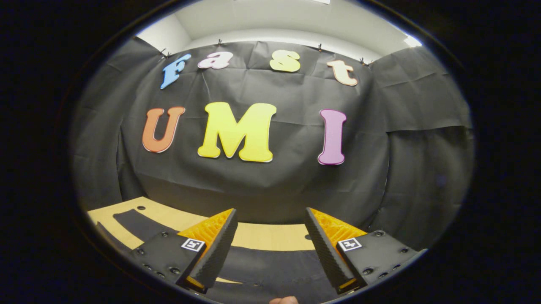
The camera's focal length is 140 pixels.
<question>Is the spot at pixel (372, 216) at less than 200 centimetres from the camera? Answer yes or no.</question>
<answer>Yes</answer>
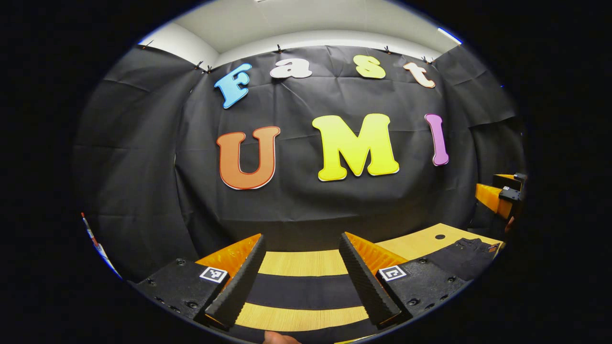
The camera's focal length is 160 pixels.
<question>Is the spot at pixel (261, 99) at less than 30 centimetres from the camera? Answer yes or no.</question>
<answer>No</answer>
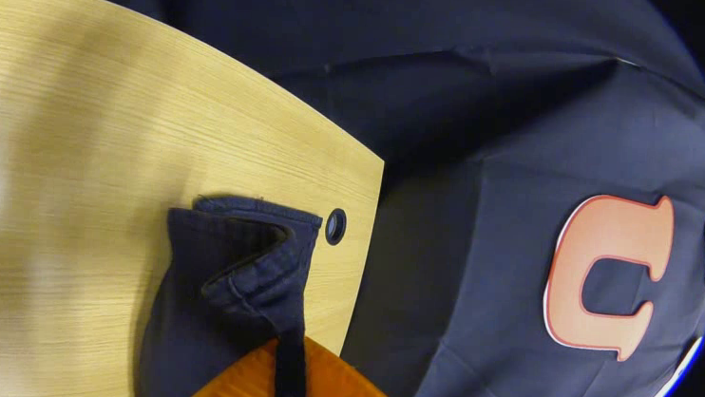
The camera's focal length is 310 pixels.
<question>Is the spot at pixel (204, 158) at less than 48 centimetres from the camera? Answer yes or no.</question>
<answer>Yes</answer>
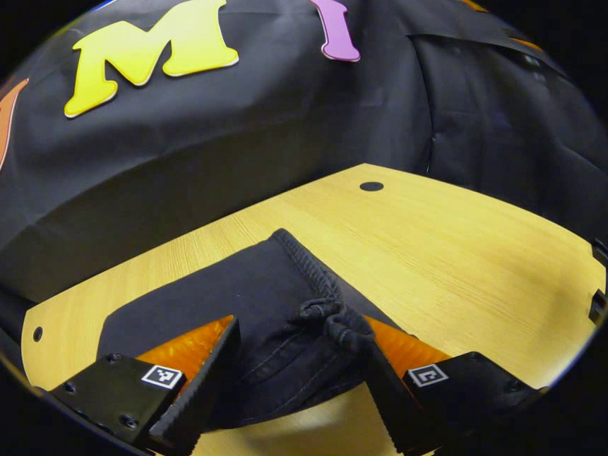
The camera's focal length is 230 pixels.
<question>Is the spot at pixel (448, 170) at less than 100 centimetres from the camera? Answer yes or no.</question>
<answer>Yes</answer>
